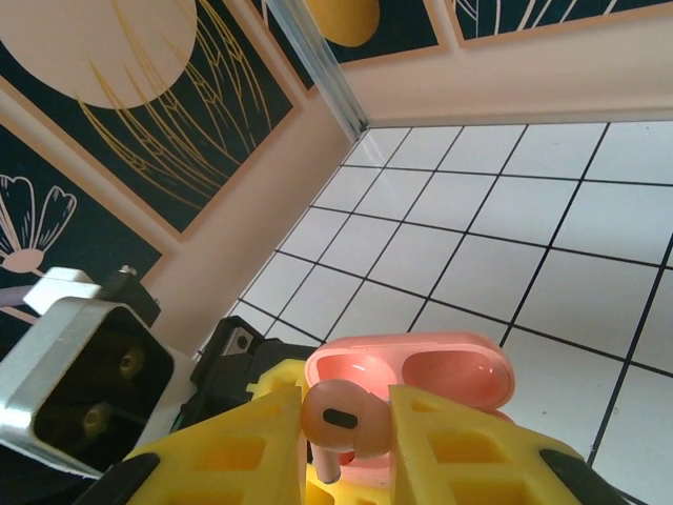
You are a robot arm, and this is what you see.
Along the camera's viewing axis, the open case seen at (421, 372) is 4.6 in out.
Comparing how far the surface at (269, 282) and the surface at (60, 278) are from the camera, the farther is the surface at (269, 282).
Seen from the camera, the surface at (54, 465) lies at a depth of 4.6 in.
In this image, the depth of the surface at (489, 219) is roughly 20.1 in.
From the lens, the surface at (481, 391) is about 4.3 in away.
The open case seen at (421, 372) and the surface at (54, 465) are 4.2 in apart.
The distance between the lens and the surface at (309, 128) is 31.2 in.
